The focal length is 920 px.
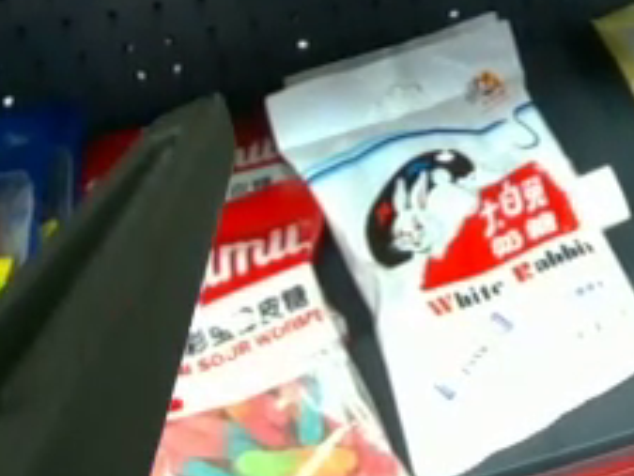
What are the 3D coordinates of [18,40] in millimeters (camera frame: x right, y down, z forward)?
(-157, -108, 542)

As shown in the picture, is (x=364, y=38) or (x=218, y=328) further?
(x=364, y=38)

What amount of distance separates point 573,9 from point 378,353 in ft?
0.884

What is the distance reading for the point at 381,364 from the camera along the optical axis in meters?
0.453

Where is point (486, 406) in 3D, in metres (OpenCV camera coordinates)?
(0.078, 0.077, 0.422)

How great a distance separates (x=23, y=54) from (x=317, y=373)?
0.840ft

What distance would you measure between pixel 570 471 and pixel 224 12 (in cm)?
31.7

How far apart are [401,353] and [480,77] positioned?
166 millimetres

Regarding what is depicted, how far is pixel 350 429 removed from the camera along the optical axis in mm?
425

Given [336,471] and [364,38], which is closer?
[336,471]

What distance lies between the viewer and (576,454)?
0.417 m

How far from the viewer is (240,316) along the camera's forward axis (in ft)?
1.448

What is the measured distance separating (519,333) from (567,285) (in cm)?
3.3

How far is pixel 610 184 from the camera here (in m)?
0.470

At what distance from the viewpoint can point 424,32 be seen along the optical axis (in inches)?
22.50

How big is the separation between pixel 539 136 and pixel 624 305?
10.0 centimetres

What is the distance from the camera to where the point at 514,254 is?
0.442 m

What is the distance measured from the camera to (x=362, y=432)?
42.5cm

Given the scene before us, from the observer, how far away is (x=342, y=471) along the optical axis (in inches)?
16.55

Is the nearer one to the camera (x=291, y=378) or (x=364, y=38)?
(x=291, y=378)

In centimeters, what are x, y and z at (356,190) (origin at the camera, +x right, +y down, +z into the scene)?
(2.1, -2.4, 46.8)
